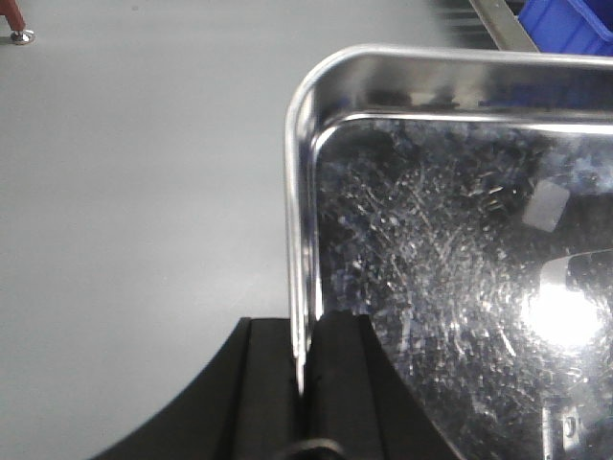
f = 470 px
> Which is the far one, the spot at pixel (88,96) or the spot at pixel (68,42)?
The spot at pixel (68,42).
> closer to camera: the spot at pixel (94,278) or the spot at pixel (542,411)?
The spot at pixel (542,411).
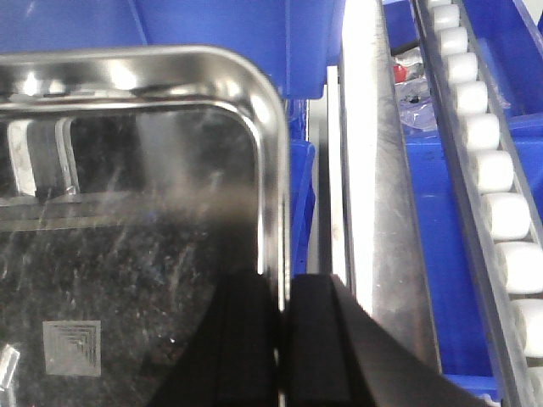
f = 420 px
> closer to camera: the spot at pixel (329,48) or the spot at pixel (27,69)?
The spot at pixel (27,69).
